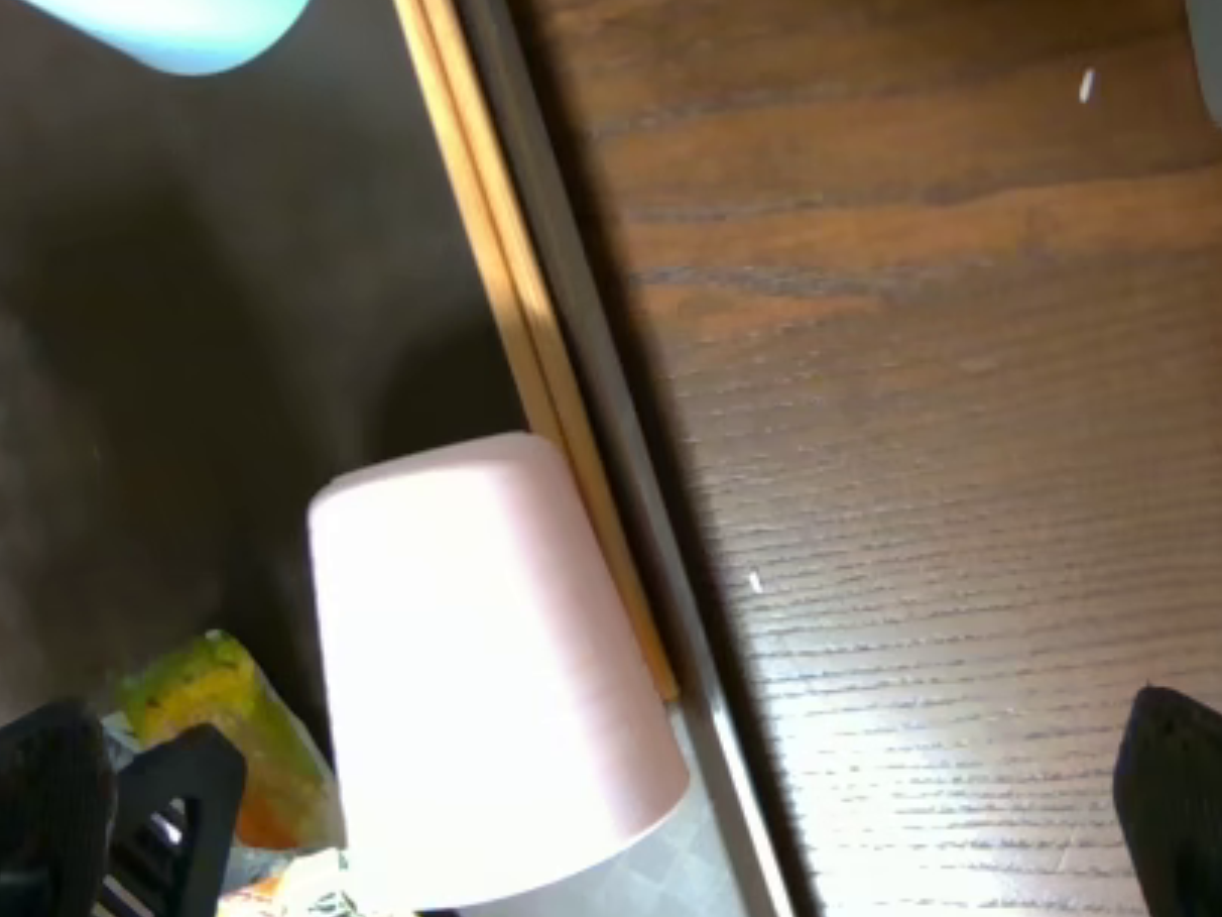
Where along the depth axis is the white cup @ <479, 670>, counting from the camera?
It's roughly 0.193 meters from the lens.
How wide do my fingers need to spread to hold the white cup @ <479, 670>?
The white cup @ <479, 670>: about 0.066 meters.
